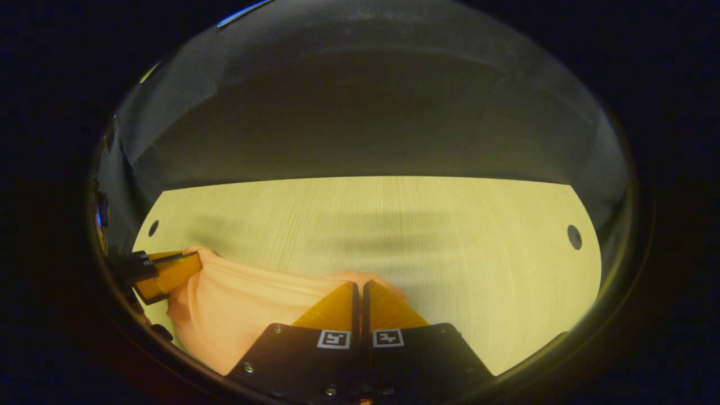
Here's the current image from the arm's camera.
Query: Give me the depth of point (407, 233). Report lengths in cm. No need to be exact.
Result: 22
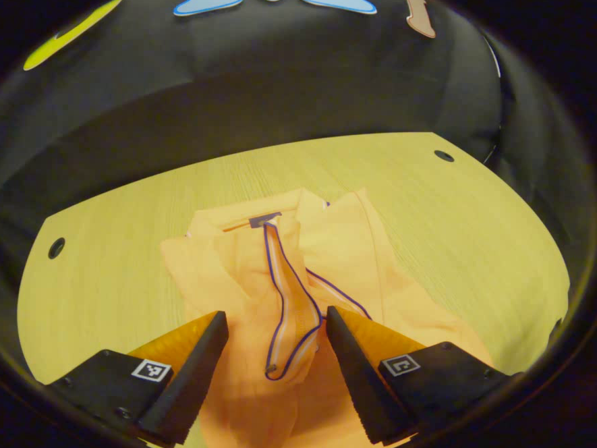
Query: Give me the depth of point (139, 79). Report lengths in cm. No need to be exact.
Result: 22
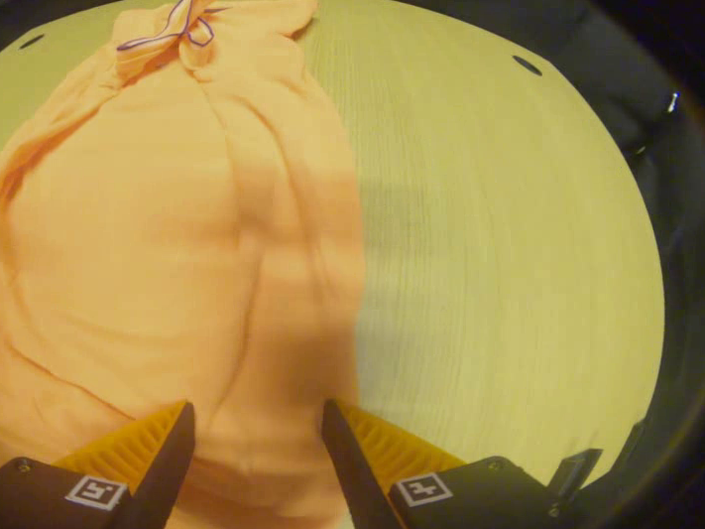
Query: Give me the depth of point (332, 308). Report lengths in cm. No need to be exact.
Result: 15
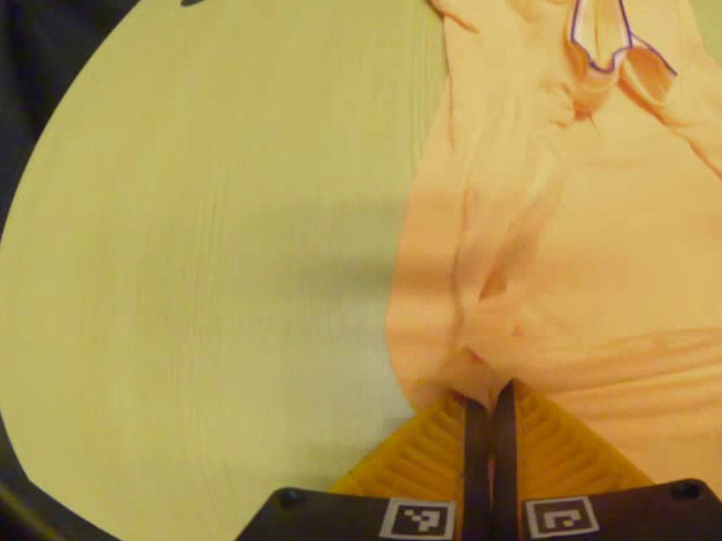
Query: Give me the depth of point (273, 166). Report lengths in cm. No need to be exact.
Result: 26
